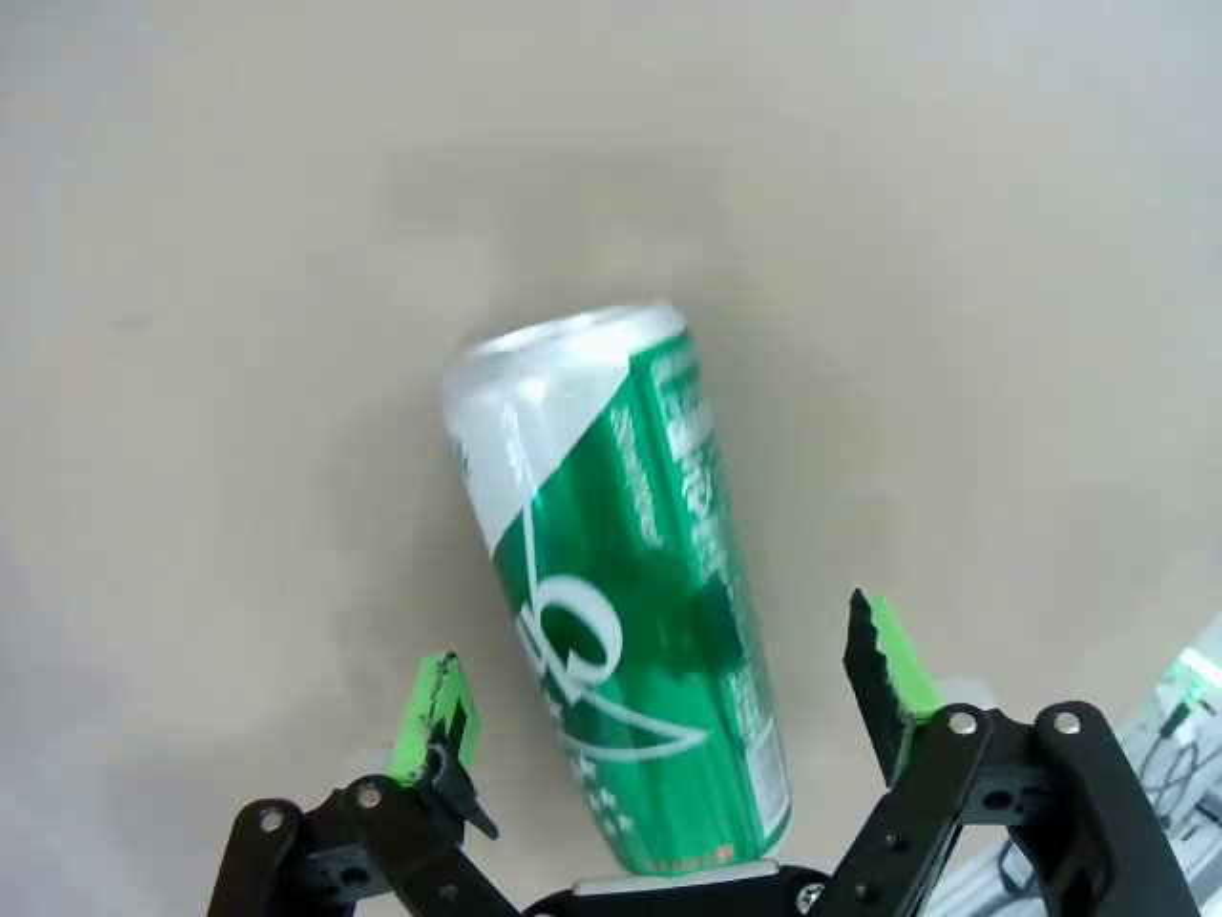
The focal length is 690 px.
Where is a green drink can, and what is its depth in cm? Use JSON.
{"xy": [579, 421], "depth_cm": 11.6}
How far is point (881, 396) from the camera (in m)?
0.180
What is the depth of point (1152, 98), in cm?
17.3
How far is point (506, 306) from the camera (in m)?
0.160
